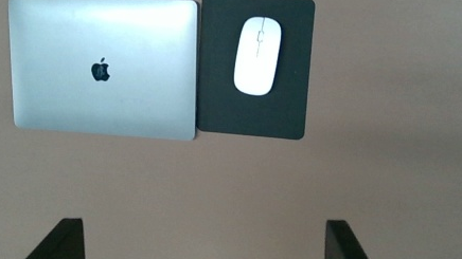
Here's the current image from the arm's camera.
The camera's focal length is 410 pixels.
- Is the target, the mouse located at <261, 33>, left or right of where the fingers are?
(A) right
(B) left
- (A)
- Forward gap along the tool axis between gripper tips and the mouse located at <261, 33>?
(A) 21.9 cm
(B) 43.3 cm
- (B)
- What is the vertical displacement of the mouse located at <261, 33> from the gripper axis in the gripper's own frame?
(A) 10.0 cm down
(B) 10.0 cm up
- (B)
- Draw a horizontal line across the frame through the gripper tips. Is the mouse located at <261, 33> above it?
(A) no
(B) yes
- (B)
